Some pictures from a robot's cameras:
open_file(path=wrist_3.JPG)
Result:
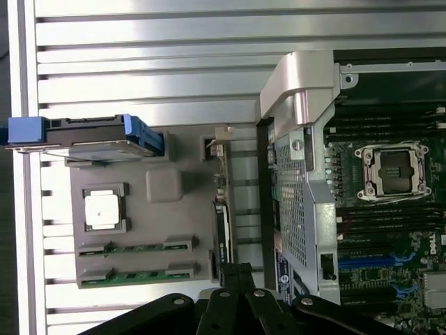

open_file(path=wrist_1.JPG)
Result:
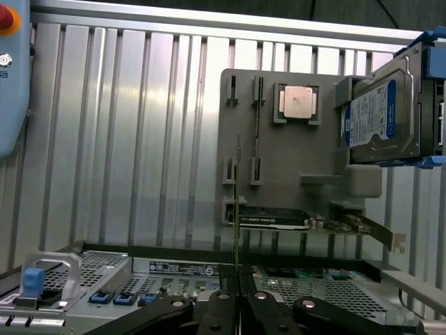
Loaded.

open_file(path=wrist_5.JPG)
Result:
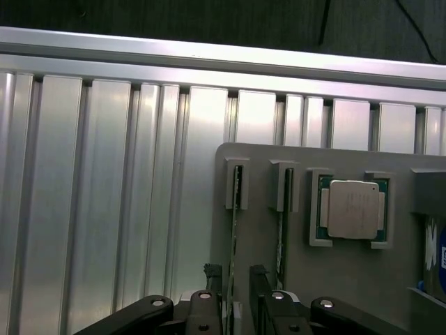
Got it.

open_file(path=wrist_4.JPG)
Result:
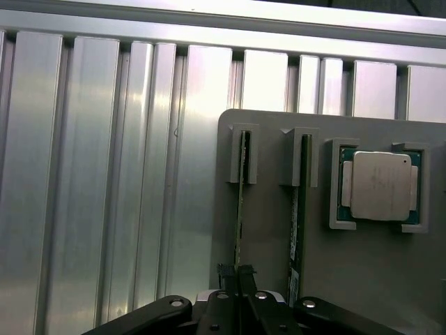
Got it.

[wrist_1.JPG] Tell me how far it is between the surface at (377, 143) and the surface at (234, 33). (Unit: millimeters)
245
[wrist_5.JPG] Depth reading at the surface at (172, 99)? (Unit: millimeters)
222
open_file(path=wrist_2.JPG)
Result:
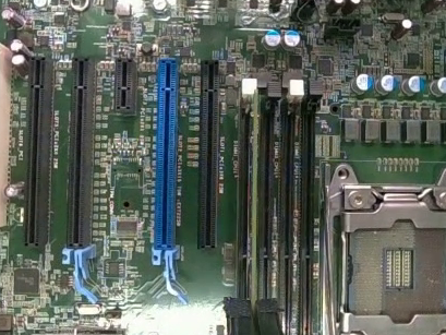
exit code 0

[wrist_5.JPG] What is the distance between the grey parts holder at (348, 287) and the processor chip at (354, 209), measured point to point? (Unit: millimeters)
63
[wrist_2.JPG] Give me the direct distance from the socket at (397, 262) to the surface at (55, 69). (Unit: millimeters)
196
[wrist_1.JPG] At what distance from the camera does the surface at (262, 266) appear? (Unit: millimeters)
360
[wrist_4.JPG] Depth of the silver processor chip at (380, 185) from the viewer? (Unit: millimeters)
172
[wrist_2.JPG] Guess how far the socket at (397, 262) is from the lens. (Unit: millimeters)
214
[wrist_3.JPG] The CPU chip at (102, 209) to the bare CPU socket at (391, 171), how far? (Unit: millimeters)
383
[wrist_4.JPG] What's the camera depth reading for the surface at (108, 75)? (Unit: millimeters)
189
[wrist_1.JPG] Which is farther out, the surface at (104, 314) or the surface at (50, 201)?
surface at (50, 201)
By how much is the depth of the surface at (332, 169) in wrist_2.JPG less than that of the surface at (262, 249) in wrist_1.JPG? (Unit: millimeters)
164
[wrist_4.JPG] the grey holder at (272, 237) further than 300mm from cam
no
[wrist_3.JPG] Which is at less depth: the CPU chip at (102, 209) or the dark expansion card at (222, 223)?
dark expansion card
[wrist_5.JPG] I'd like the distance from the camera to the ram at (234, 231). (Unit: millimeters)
195
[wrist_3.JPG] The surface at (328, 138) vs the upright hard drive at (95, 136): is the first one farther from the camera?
yes
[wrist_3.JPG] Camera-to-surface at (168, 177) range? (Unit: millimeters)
232
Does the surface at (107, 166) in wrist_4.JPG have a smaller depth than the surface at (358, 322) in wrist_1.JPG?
no
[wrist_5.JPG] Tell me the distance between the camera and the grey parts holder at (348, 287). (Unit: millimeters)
214
